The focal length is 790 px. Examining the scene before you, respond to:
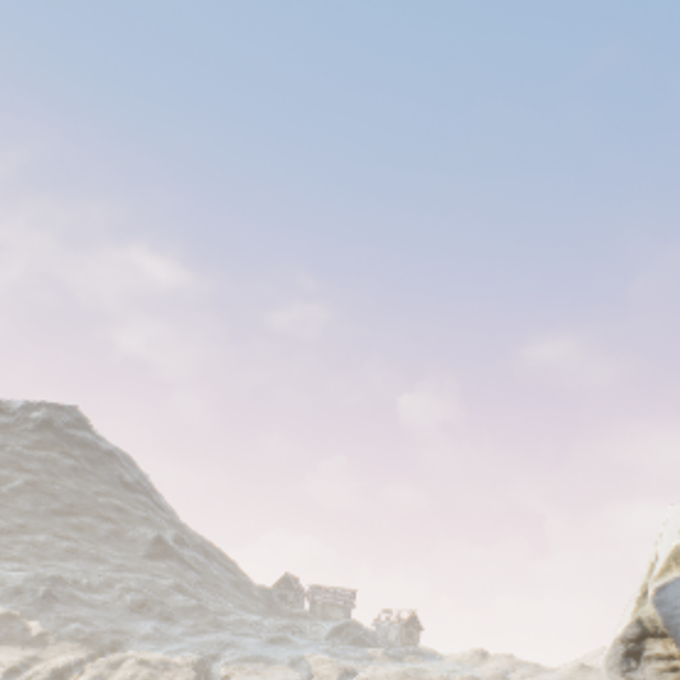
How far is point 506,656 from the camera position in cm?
7102

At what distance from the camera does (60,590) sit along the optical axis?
69390 mm

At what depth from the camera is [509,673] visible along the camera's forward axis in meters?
64.6

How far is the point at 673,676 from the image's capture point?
2427cm

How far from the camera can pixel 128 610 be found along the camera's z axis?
236 ft

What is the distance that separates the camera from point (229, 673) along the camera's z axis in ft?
181

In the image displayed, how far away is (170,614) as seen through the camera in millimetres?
73982

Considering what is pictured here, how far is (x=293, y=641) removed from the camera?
247 feet

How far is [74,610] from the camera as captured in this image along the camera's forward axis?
218ft
